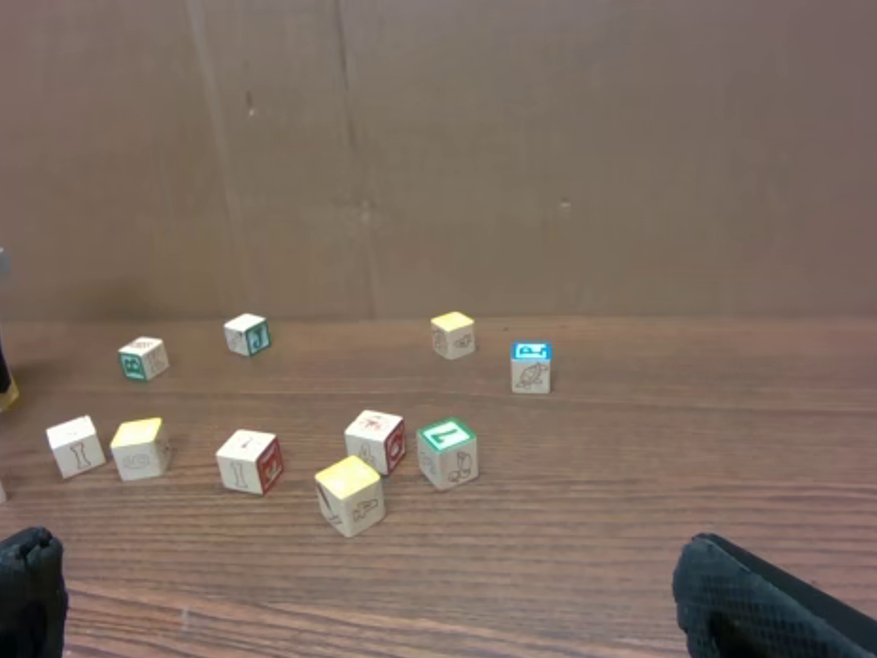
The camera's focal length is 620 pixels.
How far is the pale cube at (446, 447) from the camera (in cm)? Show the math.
Real size ≈ 4.2 cm
Endpoints: (444, 421), (451, 487)
Size in pixels = √((451 − 444)² + (487 − 421)²) = 66 px
Distance = focal length × real size / size in pixels = 620 × 4.2 / 66 = 39.5 cm
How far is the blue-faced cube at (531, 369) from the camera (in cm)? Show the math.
Real size ≈ 3.9 cm
Endpoints: (531, 343), (531, 392)
Size in pixels = 392 − 343 = 49 px
Distance = focal length × real size / size in pixels = 620 × 3.9 / 49 = 49.3 cm
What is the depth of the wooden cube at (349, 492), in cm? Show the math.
Real size ≈ 4.1 cm
Endpoints: (335, 465), (368, 527)
Size in pixels = √((368 − 335)² + (527 − 465)²) = 70 px
Distance = focal length × real size / size in pixels = 620 × 4.1 / 70 = 36.3 cm
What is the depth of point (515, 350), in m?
0.48
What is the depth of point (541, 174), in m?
0.57
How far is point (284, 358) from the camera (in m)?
0.59
